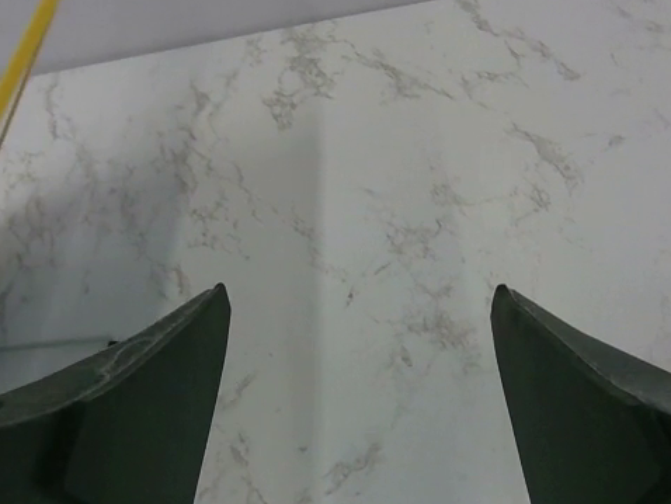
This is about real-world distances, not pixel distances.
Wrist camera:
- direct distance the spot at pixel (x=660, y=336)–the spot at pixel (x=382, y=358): 16.3 centimetres.
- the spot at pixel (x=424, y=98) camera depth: 44.1 centimetres.
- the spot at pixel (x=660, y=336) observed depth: 30.9 centimetres.
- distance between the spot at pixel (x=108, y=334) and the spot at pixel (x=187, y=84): 24.9 centimetres.
